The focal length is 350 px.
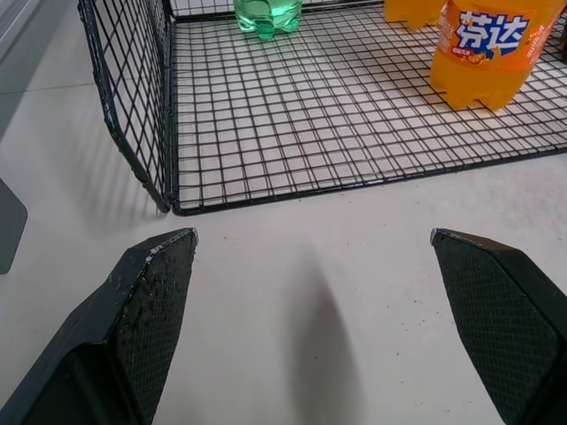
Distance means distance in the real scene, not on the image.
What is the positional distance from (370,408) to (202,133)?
179 mm

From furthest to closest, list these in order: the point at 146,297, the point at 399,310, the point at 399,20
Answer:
the point at 399,20, the point at 399,310, the point at 146,297

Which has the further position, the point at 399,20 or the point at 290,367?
the point at 399,20

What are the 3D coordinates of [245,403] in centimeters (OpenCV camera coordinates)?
(-1.3, 6.6, 12.0)

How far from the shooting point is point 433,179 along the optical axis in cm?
19.5

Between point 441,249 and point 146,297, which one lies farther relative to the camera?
point 441,249

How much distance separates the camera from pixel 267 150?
0.697ft

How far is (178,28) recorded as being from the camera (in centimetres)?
33.6

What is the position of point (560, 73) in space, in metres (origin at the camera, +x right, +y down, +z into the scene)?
(0.221, -0.112, 0.274)

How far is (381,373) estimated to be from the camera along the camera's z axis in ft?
0.415

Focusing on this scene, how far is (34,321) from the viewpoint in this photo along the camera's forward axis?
0.141 metres

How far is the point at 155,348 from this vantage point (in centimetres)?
7.1

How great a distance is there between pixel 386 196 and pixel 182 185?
111 mm

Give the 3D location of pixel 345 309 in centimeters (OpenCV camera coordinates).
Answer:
(2.6, 3.9, 14.3)

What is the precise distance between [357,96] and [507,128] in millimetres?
102

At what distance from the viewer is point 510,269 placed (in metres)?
0.069

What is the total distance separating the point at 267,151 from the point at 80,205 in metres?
0.108

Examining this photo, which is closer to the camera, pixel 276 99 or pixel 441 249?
pixel 441 249

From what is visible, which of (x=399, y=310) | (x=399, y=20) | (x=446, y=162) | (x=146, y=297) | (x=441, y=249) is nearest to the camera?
(x=146, y=297)

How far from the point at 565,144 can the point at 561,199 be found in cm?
5.5

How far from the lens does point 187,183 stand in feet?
0.637

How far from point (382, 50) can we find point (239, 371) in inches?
11.12

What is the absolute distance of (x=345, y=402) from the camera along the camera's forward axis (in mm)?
120
